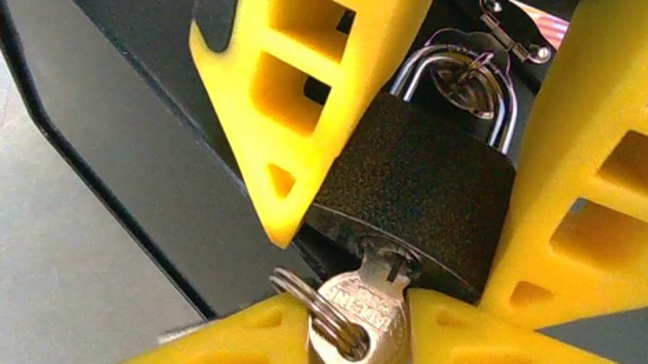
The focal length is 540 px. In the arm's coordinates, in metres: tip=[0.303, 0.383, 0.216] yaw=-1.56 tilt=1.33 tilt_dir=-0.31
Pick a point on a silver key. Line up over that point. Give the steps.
Silver key: pixel (368, 294)
Going straight down, the gripper lands at: (360, 322)
Gap right in the image ≈ -0.008 m
Gap up in the image ≈ -0.001 m
Image right, in the arm's axes = (cos(yaw), sin(yaw)) = (cos(-1.56), sin(-1.56)) = (0.011, -1.000)
Image up, in the arm's axes = (-sin(yaw), cos(yaw)) = (1.000, 0.011)
Move = gap right * image right + gap up * image up = -0.008 * (0.011, -1.000) + (-0.001) * (1.000, 0.011) = (-0.001, 0.008) m
Goal = tip + move = (0.303, 0.383) + (-0.001, 0.008) = (0.302, 0.391) m
Distance to move = sqrt((-0.001)^2 + 0.008^2) = 0.008 m
Already lined up (within 0.02 m)? 0.008 < 0.02, so yes
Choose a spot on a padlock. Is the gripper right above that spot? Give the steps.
Padlock: pixel (411, 184)
Going straight down, the gripper lands at: (360, 322)
Gap right in the image ≈ -0.013 m (measured in the arm's xy plane; from this camera angle, the point appears right of the landing spot)
Gap up in the image ≈ 0.012 m
Image right, in the arm's axes = (cos(yaw), sin(yaw)) = (cos(-1.56), sin(-1.56)) = (0.011, -1.000)
Image up, in the arm's axes = (-sin(yaw), cos(yaw)) = (1.000, 0.011)
Move = gap right * image right + gap up * image up = -0.013 * (0.011, -1.000) + 0.012 * (1.000, 0.011) = (0.012, 0.013) m
Goal = tip + move = (0.303, 0.383) + (0.012, 0.013) = (0.315, 0.396) m
Distance to move = sqrt(0.012^2 + 0.013^2) = 0.018 m
Lined up (within 0.02 m)? 0.018 < 0.02, so yes
